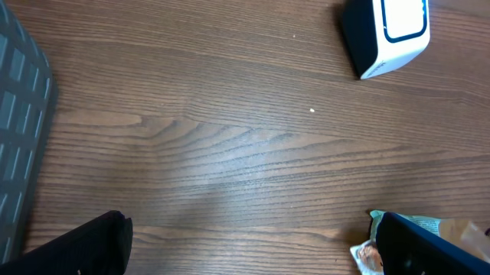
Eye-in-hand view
Given the gripper's current pointing direction, how far ahead of the fingertips is the white barcode scanner?

26.3 centimetres

Tell me the sideways distance I'd have to cover to line up with the white barcode scanner.

17.1 centimetres right

